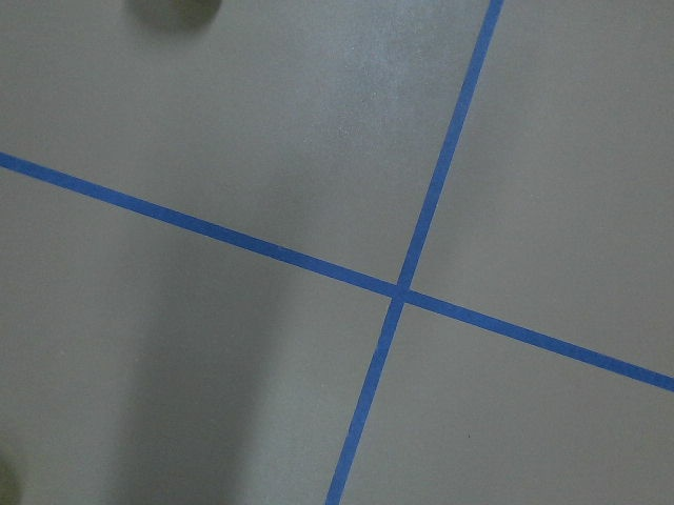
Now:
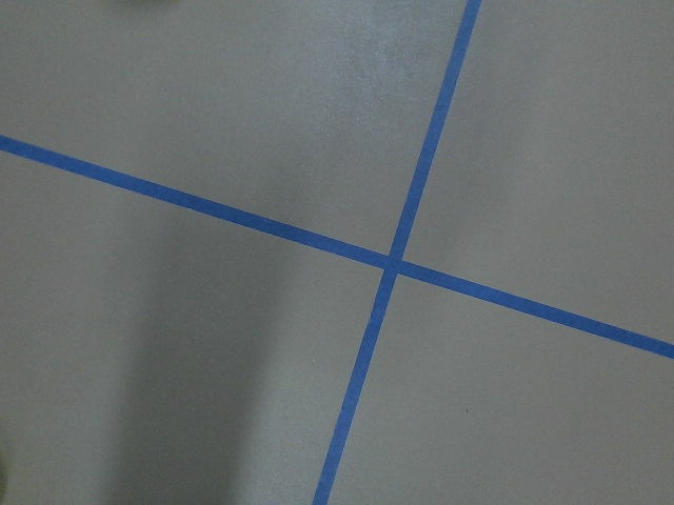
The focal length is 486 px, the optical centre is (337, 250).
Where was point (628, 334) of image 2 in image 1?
[628, 366]
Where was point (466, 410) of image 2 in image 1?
[468, 437]
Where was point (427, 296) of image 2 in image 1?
[432, 324]
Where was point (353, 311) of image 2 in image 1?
[360, 338]
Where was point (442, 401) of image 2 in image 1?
[446, 428]
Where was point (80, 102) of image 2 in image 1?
[103, 130]
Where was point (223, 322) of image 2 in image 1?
[235, 345]
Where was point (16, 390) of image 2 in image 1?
[32, 407]
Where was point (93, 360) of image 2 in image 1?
[107, 379]
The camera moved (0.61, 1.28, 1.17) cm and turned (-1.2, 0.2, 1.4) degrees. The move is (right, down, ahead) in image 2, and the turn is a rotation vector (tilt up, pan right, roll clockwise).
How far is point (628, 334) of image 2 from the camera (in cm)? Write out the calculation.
In image 1: (628, 366)
Lens distortion: small
Without the rotation = (628, 366) rotated by (1.2, -0.2, -1.4) degrees = (627, 348)
Parallax in y = 348 - 334 = 14 px
Pixels from centre = 348 - 250 = 98 px
Depth = (focal length * move down - pixels from centre * move ahead) / parallax = (486 * 1.28 - 98 * 1.17) / 14 = (622.08 - 114.66) / 14 = 507.42 / 14 = 36.2 cm
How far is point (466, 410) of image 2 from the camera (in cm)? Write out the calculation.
In image 1: (468, 437)
Lens distortion: small
Without the rotation = (468, 437) rotated by (1.2, -0.2, -1.4) degrees = (470, 422)
Parallax in y = 422 - 410 = 12 px
Pixels from centre = 422 - 250 = 172 px
Depth = (focal length * move down - pixels from centre * move ahead) / parallax = (486 * 1.28 - 172 * 1.17) / 12 = (622.08 - 201.24) / 12 = 420.84 / 12 = 35.1 cm
